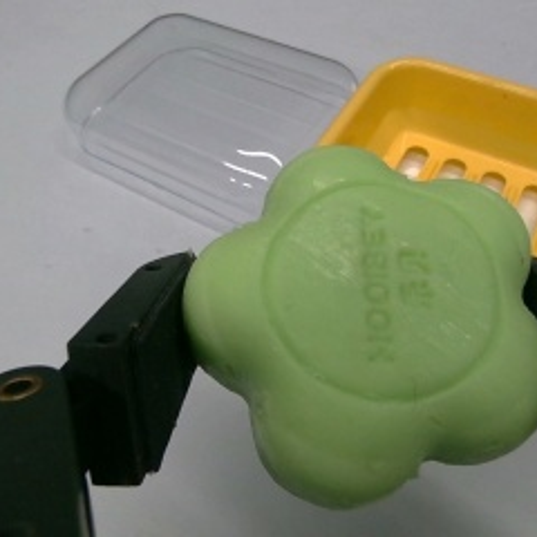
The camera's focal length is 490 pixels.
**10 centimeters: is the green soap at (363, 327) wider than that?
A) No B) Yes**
A

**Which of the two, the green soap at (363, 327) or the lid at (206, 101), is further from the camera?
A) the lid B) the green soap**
A

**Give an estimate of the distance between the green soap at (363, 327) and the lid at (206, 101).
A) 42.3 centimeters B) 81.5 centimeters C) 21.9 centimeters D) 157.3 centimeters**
C

